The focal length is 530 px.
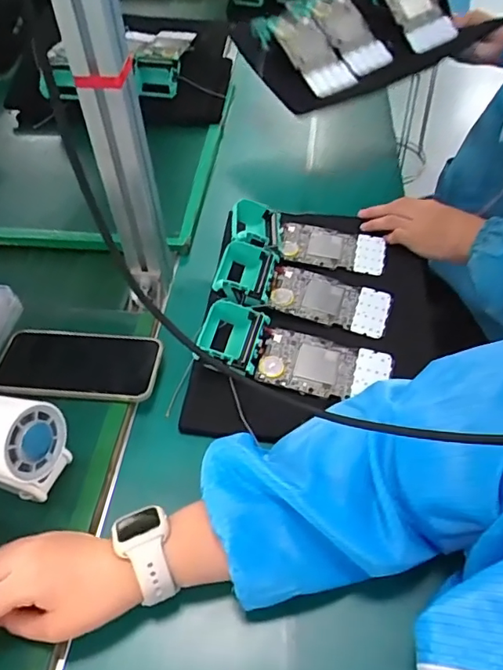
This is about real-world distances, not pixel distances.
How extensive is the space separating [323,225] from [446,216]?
14.9 cm

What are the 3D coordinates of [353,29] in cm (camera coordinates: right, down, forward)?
(14.9, -44.7, 77.0)

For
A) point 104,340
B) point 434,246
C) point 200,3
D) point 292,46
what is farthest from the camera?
point 200,3

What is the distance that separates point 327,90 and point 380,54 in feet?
0.38

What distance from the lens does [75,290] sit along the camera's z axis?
0.73 meters

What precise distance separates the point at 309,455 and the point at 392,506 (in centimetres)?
7.1

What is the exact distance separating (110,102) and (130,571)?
1.261 feet

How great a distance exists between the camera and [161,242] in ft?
1.90

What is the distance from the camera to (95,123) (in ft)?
1.58

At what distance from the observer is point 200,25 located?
89.9 centimetres

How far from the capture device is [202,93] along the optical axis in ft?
2.88

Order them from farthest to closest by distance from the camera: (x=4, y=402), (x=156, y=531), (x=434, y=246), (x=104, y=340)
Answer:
(x=434, y=246) > (x=104, y=340) > (x=4, y=402) > (x=156, y=531)

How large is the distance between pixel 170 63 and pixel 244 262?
1.416 feet

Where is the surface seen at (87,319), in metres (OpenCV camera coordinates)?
(-0.186, -0.017, 0.599)

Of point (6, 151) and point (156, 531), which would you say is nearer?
point (156, 531)

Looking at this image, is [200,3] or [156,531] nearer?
[156,531]

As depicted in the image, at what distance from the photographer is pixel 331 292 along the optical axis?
59.3cm

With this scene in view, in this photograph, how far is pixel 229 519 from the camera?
37.8cm

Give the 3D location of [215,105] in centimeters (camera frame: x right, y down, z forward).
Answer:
(-6.0, -39.0, 89.5)

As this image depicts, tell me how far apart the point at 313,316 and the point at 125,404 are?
221mm

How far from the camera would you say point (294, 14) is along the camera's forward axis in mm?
730

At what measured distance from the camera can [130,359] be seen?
547mm

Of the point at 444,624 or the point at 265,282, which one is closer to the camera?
the point at 444,624
